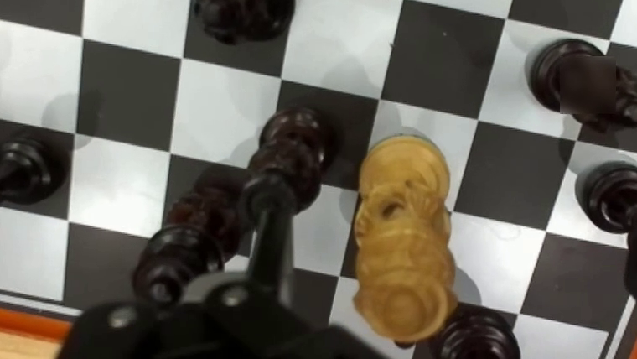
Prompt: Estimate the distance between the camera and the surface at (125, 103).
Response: About 249 millimetres.

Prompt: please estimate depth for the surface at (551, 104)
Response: About 223 millimetres.

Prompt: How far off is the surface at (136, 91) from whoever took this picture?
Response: About 247 millimetres.

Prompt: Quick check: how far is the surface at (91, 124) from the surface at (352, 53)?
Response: About 110 millimetres.

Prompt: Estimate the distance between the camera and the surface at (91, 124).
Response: About 254 millimetres.

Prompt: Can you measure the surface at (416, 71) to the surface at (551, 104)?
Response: About 52 millimetres.

